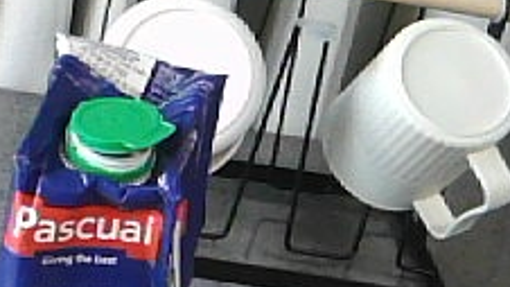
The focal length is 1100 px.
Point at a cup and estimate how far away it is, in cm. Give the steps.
Location: (420, 118)
Edges: (369, 63), (508, 202)
Span in pixels = sqrt((508 - 369)^2 + (202 - 63)^2) = 197 px
True span: about 10.2 cm
Depth = focal length * true span / span in pixels = 1100 * 10.2 / 197 = 57.0 cm
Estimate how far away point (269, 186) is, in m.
0.748
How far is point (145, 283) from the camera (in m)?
0.367
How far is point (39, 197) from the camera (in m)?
0.349
